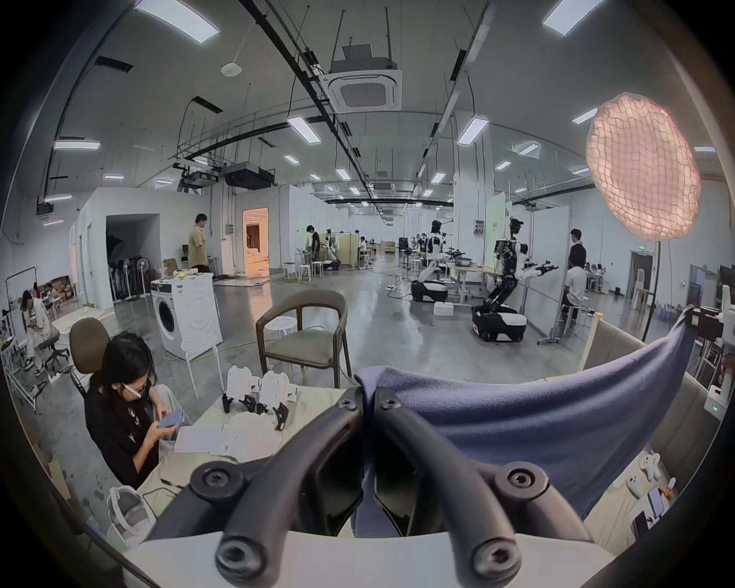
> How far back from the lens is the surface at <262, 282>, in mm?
5567
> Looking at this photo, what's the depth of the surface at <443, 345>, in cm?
237.2
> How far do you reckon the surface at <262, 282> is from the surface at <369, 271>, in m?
3.373
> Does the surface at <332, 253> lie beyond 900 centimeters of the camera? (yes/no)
no
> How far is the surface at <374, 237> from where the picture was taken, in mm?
7522
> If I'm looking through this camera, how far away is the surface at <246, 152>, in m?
5.049
